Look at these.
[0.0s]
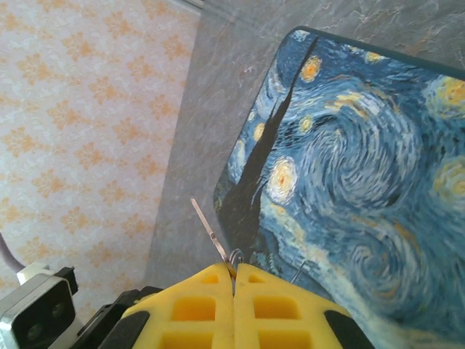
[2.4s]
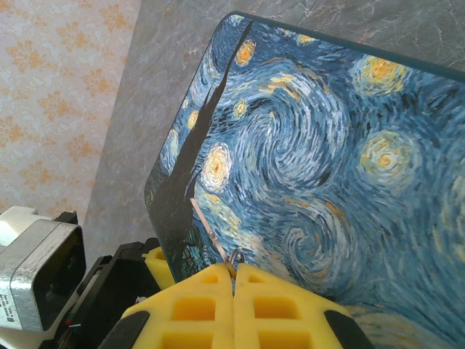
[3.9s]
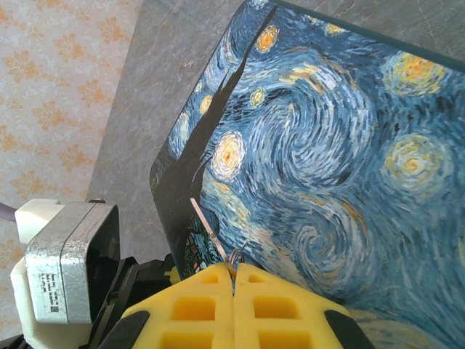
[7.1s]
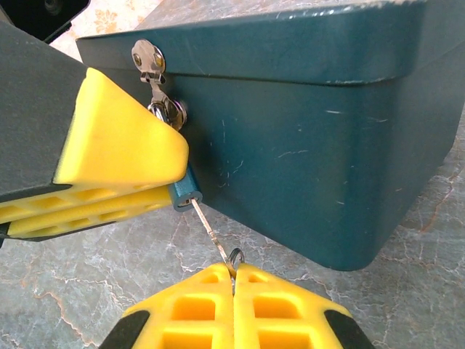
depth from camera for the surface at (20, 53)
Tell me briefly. I'd estimate 7.8cm.
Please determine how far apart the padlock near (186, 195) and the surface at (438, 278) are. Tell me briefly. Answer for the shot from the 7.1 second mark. approx 11.8cm
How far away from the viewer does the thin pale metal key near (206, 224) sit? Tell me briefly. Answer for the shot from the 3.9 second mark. Its depth is about 13.3cm.
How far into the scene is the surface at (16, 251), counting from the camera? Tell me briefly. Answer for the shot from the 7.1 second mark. 30.8cm, roughly.
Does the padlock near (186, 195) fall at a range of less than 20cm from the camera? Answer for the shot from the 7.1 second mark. yes
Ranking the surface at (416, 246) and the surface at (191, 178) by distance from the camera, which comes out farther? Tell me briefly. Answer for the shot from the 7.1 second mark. The surface at (416, 246).
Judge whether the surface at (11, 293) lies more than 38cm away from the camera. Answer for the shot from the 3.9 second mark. yes
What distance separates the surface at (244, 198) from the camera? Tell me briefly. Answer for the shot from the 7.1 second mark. Roughly 10.5cm.
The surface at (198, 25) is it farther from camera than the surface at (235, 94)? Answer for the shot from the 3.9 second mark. yes
